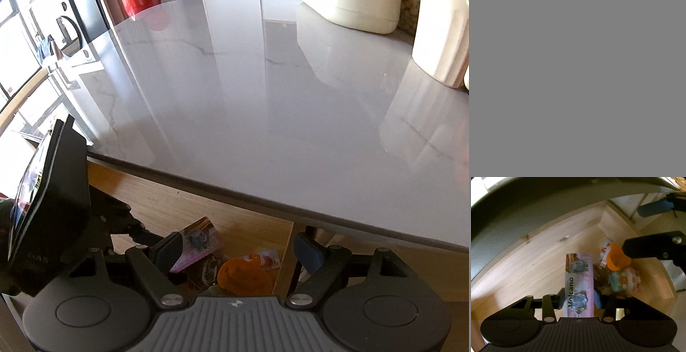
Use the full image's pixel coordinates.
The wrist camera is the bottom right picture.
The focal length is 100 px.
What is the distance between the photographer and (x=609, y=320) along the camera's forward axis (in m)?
0.06

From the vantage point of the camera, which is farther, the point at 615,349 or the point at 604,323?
the point at 604,323

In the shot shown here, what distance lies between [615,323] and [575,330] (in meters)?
0.03

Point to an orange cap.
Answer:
(617, 259)

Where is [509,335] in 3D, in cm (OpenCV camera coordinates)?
(-4.0, 3.9, 3.6)

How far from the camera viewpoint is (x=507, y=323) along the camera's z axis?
0.04 meters

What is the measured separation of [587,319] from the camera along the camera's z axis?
0.197ft

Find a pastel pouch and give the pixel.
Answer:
(625, 280)

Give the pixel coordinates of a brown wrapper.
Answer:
(600,275)

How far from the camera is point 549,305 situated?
0.251 ft

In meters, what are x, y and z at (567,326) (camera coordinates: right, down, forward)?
(-0.007, 0.036, 0.053)

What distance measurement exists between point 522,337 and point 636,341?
0.208 feet

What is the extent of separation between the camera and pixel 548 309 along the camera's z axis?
7.0cm

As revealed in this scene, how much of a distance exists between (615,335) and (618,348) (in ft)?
0.03

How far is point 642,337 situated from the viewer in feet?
0.12

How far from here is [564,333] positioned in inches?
1.86

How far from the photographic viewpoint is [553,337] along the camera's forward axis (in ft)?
0.14

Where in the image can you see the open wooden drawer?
(546,252)

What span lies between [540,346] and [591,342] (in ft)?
0.09
